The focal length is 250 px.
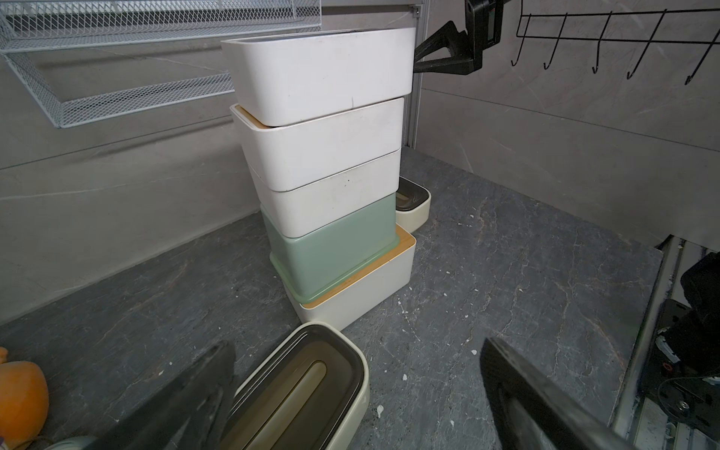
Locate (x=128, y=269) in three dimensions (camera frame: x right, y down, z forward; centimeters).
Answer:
(-48.1, 10.4, 52.3)

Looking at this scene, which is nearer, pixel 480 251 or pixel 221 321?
pixel 221 321

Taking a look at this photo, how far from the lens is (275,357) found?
31.3 centimetres

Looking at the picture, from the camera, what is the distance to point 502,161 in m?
0.757

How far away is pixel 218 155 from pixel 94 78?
21.7 centimetres

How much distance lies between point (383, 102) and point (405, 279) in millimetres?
293

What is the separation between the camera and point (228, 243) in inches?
22.55

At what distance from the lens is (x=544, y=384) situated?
6.8 centimetres

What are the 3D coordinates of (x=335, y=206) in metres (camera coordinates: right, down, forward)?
(-0.028, -0.010, 0.299)

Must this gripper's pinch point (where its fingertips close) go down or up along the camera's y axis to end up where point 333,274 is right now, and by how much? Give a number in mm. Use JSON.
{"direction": "down", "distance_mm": 26}

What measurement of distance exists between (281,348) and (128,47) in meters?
0.527

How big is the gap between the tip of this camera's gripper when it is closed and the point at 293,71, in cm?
20.1

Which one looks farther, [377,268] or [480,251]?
[480,251]

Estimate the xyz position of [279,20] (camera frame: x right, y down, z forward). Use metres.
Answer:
(-0.165, -0.380, 0.524)

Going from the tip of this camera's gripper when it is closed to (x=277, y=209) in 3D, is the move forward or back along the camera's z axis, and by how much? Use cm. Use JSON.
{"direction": "forward", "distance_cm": 17.4}

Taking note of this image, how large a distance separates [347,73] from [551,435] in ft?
0.816

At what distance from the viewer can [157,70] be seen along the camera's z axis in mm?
460

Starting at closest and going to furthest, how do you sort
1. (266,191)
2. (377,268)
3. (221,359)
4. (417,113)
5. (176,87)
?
(221,359)
(266,191)
(377,268)
(176,87)
(417,113)

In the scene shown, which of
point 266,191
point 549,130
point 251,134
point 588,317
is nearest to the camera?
point 251,134

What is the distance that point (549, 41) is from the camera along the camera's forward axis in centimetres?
57.1

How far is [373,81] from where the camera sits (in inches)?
9.86

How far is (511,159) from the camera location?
0.737 m

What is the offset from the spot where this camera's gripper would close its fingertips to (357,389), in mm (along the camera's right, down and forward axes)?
(-2, 133, 189)

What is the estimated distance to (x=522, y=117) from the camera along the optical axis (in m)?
0.672

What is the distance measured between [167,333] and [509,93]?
2.972 feet

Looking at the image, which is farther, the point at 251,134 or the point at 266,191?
the point at 266,191

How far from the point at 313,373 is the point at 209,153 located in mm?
496
